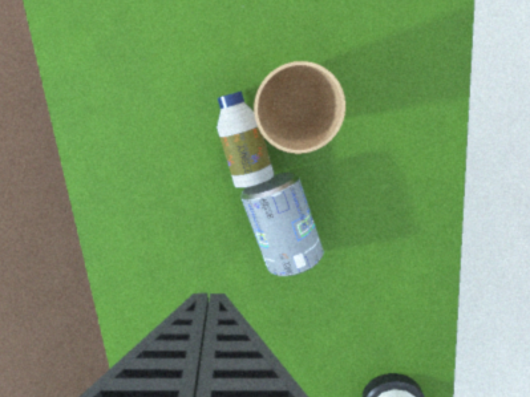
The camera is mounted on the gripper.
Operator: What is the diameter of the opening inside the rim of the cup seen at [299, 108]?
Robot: about 8.0 cm
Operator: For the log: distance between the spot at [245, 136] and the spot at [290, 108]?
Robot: about 7.2 cm
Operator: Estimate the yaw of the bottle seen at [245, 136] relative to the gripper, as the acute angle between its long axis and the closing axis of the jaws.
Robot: about 73 degrees
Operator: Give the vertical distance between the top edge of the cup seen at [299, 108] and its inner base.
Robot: about 10.3 cm
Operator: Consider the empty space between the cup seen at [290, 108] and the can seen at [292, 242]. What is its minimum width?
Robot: about 4.6 cm
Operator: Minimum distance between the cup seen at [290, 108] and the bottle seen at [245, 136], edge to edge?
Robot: about 1.2 cm
